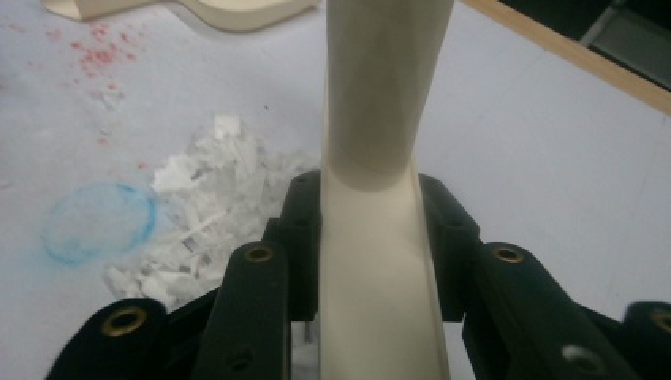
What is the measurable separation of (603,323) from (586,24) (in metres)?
1.619

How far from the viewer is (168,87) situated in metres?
0.223

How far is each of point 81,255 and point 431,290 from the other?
0.158 meters

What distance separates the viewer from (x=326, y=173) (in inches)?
3.92

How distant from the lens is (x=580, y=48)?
1.291ft

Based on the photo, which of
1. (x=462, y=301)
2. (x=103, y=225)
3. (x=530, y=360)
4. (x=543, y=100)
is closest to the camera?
(x=530, y=360)

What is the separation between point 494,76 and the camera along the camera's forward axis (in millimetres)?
297

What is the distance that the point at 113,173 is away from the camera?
0.182 m

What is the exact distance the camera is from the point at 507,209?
214 millimetres

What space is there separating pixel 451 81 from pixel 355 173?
223 millimetres

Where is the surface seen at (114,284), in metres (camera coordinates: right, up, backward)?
(-0.097, -0.041, -0.151)

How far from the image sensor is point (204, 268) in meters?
0.161

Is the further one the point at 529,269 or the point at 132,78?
the point at 132,78

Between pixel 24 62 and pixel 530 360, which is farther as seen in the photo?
pixel 24 62

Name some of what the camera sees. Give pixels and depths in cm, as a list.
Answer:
- cream handle (380,159): 9.2 cm

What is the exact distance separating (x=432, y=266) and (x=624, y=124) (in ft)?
1.022

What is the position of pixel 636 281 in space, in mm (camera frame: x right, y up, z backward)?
(177, -53, -199)

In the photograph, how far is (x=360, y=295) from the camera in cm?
8.0
